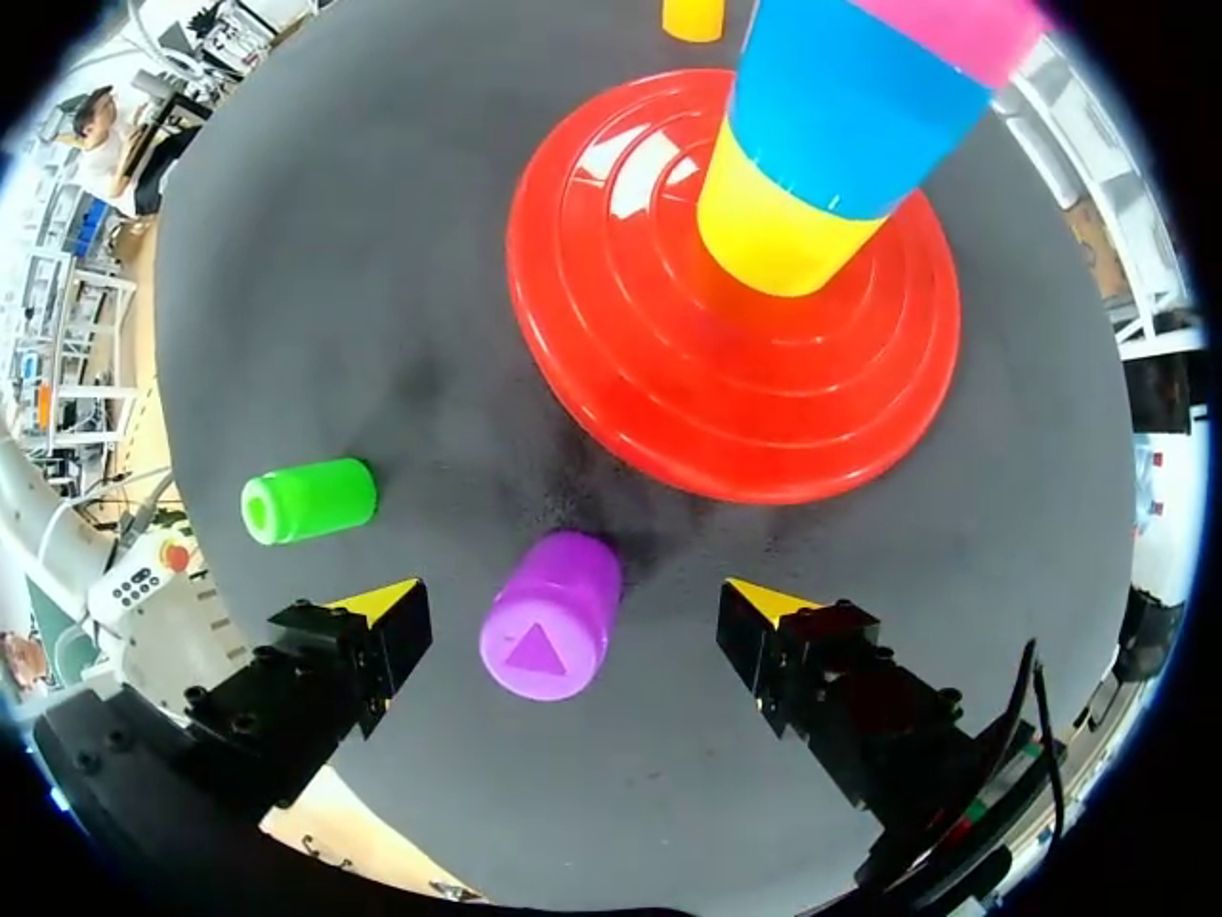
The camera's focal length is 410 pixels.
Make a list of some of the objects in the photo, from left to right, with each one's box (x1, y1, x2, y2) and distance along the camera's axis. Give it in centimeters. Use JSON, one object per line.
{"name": "green plastic cup", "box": [241, 458, 378, 544], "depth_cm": 11.3}
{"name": "purple plastic cup", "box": [479, 531, 622, 701], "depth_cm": 8.3}
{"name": "red round plate", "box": [508, 71, 960, 504], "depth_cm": 10.5}
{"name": "yellow plastic cup", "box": [697, 120, 884, 298], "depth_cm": 7.9}

